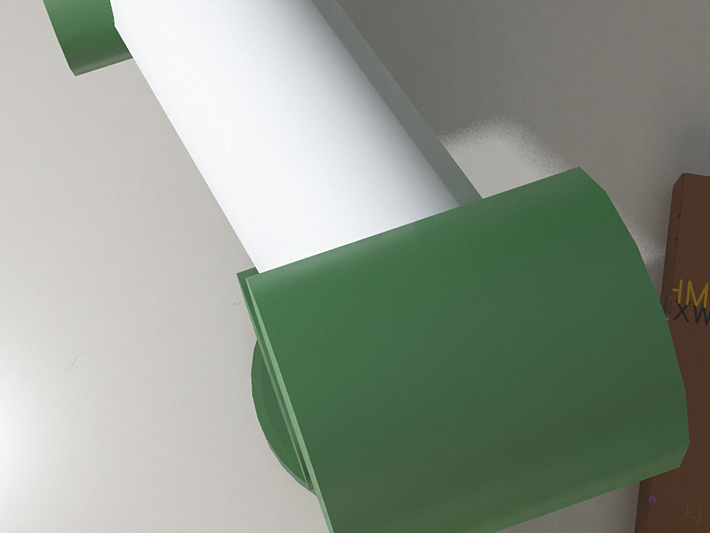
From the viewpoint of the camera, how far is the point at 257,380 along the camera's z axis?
0.610 m

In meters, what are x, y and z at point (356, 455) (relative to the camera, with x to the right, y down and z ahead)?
(0.000, 0.044, 0.345)

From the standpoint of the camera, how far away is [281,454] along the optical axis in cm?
60.4

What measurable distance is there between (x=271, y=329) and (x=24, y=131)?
0.349 m

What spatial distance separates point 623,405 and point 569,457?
1.8cm

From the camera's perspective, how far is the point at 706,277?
0.636 meters

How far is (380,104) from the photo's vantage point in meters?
0.410

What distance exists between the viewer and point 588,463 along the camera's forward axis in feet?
1.184

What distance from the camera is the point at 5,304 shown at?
650 mm

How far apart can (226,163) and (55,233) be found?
25.8 centimetres

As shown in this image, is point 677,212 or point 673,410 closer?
point 673,410

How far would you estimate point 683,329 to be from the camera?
24.81 inches

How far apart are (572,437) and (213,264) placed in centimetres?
32.5

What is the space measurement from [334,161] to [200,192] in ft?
0.905

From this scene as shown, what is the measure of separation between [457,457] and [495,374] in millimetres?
21

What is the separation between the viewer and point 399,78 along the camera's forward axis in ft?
2.222

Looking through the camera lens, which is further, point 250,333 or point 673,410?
point 250,333

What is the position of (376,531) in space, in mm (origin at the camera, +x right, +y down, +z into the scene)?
(5, 63, 355)

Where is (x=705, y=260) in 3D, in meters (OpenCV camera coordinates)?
(0.149, -0.003, 0.638)

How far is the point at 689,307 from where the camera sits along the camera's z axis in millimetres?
633
